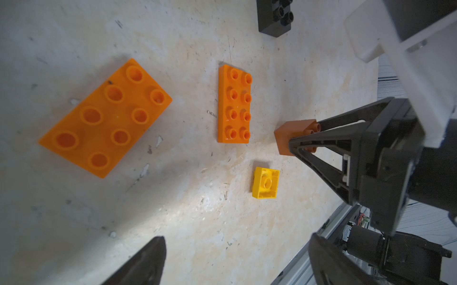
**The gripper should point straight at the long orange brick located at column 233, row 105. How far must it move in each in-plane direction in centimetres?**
Slide 0.0cm to the left and 5.7cm up.

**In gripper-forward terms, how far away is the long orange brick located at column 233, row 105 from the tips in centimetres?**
I'd say 8.5cm.

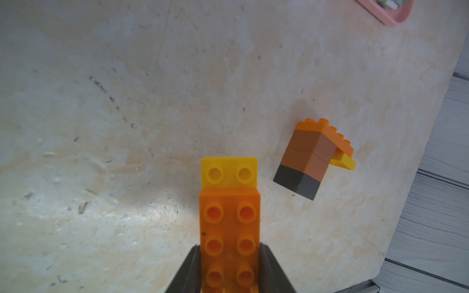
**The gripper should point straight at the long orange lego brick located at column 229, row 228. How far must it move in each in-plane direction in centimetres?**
Slide 0.1cm to the left and 2.4cm up.

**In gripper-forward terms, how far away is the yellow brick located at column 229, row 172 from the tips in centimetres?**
I'd say 0.7cm.

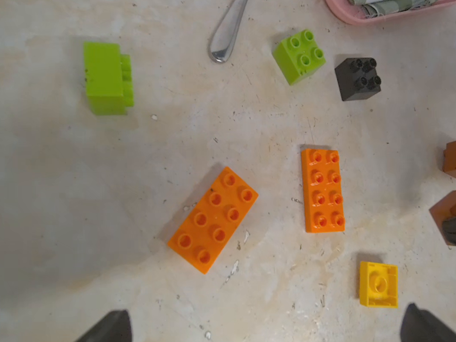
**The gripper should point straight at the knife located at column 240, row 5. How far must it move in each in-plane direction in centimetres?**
Slide 1.7cm to the left and 8.5cm up.

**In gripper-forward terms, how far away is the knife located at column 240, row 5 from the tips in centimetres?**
I'd say 20.8cm.

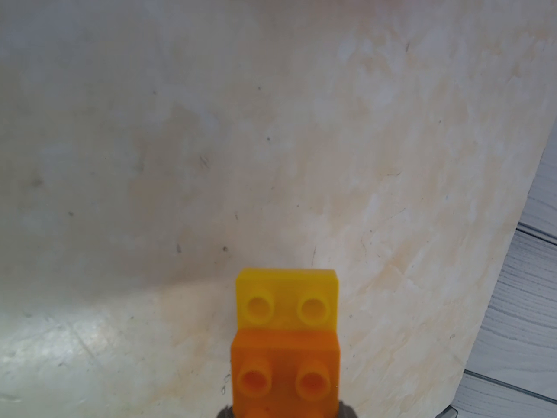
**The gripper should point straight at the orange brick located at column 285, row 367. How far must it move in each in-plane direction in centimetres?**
Slide 0.1cm to the left and 2.3cm up.

